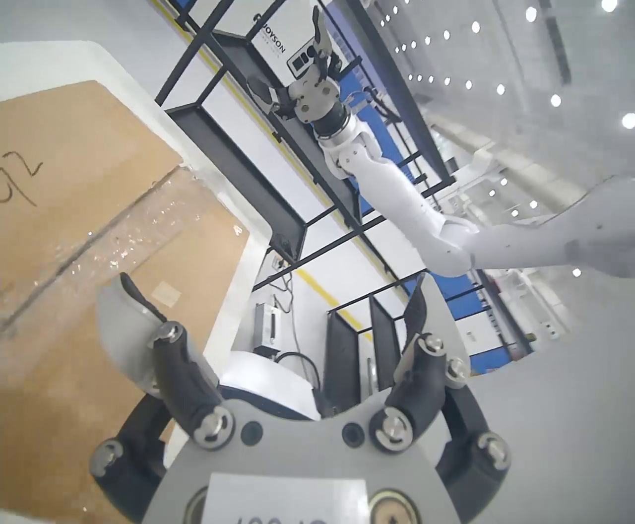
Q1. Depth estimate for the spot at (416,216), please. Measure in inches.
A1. Depth: 18.5 inches.

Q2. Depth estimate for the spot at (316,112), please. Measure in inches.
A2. Depth: 14.5 inches.

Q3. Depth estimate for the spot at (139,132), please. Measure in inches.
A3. Depth: 9.8 inches.

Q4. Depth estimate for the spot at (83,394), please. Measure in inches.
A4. Depth: 5.2 inches.

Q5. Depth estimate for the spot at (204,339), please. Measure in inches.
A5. Depth: 8.4 inches.

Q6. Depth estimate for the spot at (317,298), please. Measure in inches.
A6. Depth: 75.3 inches.

